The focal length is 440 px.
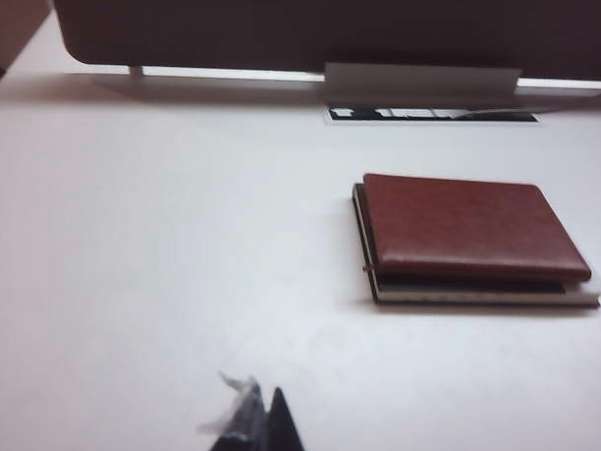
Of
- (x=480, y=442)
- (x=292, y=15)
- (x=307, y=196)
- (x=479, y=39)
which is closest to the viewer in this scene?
(x=480, y=442)

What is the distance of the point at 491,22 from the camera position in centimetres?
76.8

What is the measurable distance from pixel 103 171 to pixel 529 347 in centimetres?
52.3

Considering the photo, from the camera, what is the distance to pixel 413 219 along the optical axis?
0.480m

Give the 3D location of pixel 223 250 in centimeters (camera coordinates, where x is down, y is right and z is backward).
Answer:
(2.7, -8.4, -48.6)

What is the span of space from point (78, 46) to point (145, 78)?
4.31 inches

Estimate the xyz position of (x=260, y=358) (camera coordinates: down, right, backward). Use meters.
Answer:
(0.116, -0.035, -0.392)

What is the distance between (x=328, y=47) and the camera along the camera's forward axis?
75.8 cm

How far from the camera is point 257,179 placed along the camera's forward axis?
0.587 meters

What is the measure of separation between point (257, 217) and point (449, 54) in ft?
1.680

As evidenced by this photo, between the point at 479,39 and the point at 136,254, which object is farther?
the point at 479,39

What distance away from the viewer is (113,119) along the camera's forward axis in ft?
2.175

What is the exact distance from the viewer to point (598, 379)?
15.88 inches

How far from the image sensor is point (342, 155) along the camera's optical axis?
2.116ft

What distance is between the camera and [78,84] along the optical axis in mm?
734

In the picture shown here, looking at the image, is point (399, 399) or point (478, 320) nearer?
point (399, 399)

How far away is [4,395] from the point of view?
0.350m

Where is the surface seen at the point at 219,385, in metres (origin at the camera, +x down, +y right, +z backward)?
(0.132, -0.067, -0.370)

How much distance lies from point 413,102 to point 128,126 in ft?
1.570

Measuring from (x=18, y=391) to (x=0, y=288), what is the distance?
118mm

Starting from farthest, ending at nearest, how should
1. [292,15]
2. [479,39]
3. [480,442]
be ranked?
[479,39], [292,15], [480,442]

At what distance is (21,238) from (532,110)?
82.0 cm

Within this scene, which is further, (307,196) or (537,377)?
(307,196)
